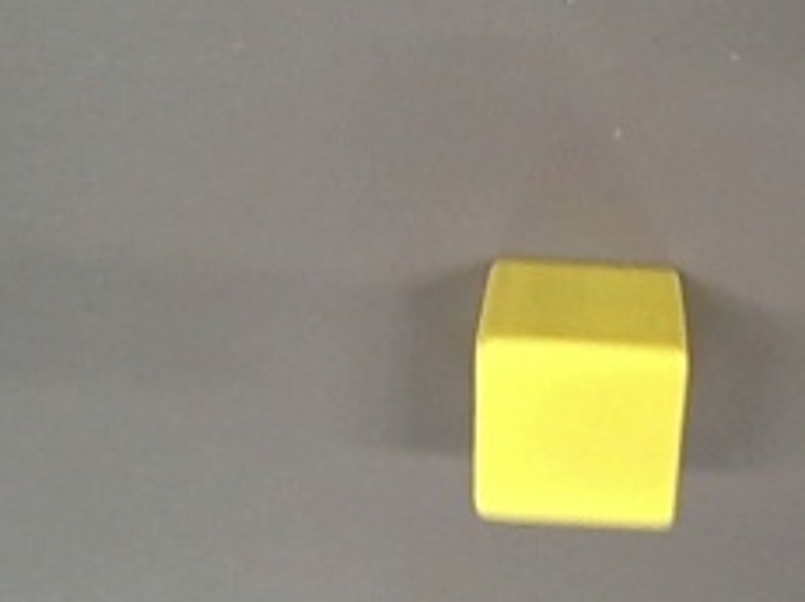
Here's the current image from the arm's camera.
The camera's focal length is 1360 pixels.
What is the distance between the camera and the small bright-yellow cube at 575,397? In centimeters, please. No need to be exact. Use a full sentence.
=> The z-distance from the camera to the small bright-yellow cube at 575,397 is 31 cm.
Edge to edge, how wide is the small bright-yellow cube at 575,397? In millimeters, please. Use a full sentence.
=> The real-world width of the small bright-yellow cube at 575,397 is close to 49 mm.
